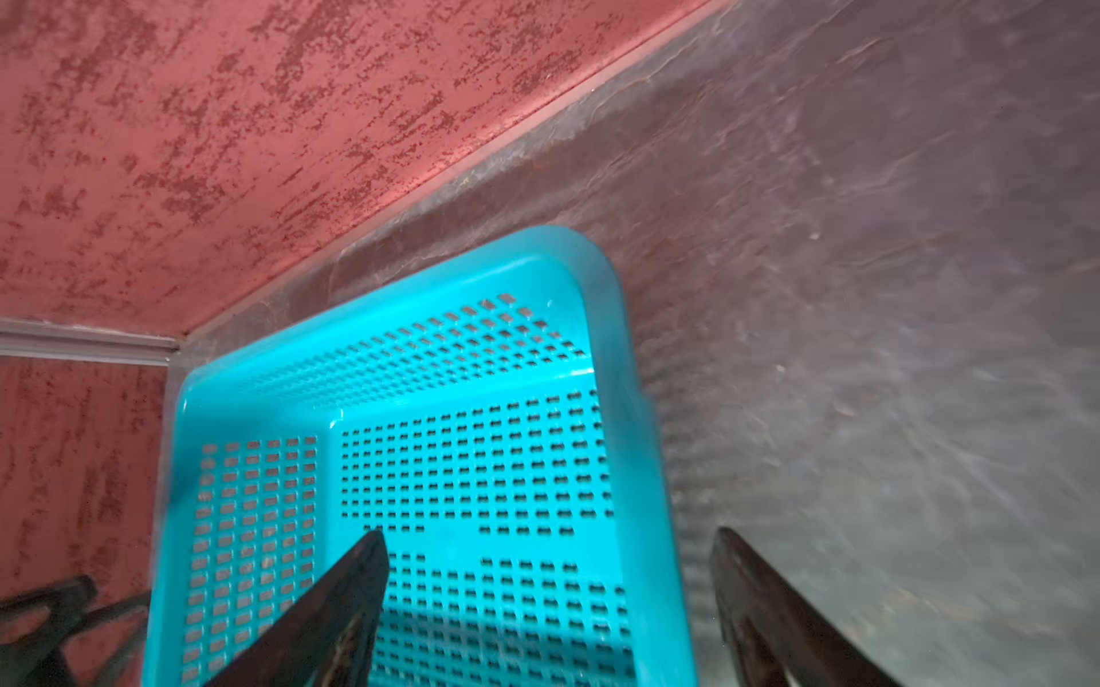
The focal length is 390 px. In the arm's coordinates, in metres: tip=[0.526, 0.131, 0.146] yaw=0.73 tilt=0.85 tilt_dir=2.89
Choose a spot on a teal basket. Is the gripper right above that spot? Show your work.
Teal basket: at (444, 416)
Where the gripper would land: (678, 488)
Error right in the image ≈ -0.173 m
Error up in the image ≈ 0.035 m
Image right, in the arm's axes = (cos(yaw), sin(yaw)) = (cos(0.73), sin(0.73)) = (0.745, 0.667)
Image up, in the arm's axes = (-sin(yaw), cos(yaw)) = (-0.667, 0.745)
Move = error right × image right + error up × image up = -0.173 × (0.745, 0.667) + 0.035 × (-0.667, 0.745) = (-0.152, -0.089) m
Target = tip + move = (0.526, 0.131) + (-0.152, -0.089) = (0.374, 0.042) m
Length of the move = √((-0.152)² + (-0.089)²) = 0.176 m
Lined up (within 0.02 m)? 0.176 ≥ 0.02, so no
